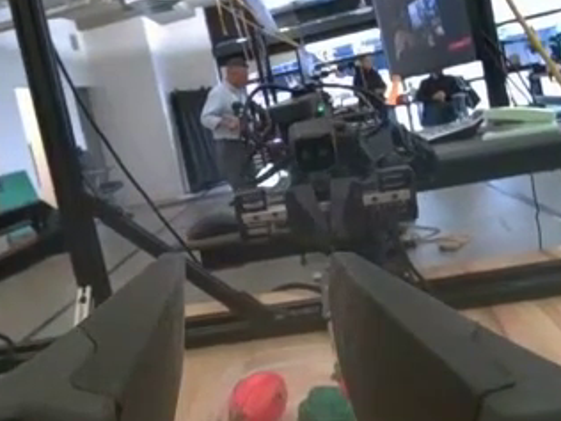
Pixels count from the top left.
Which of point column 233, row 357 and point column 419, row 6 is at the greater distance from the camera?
point column 419, row 6
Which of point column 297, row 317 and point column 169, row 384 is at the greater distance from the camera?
point column 297, row 317
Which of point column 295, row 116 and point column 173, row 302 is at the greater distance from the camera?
point column 295, row 116
